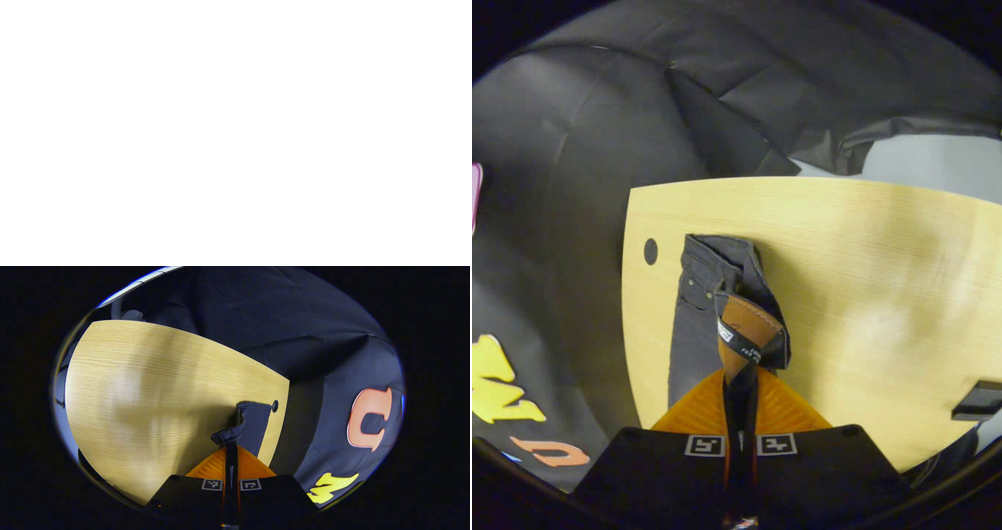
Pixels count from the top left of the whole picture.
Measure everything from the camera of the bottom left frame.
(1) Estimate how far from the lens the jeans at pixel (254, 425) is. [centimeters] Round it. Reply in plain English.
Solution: Measured from the camera, the jeans at pixel (254, 425) is 37 cm away.
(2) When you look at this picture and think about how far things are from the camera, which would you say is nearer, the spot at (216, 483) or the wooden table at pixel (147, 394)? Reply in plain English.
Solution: Between the spot at (216, 483) and the wooden table at pixel (147, 394), the one closer to the camera is the spot at (216, 483).
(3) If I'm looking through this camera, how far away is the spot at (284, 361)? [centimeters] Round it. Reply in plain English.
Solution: The spot at (284, 361) is at a depth of 58 cm.
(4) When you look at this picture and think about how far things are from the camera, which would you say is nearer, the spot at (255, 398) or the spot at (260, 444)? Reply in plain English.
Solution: Between the spot at (255, 398) and the spot at (260, 444), the one closer to the camera is the spot at (255, 398).
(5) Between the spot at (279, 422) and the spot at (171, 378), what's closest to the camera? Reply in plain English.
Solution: Weighing the spot at (279, 422) against the spot at (171, 378) for camera distance, the nearer is the spot at (171, 378).
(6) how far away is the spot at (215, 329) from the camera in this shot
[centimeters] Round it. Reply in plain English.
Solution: The spot at (215, 329) appears at a camera distance of 54 cm.
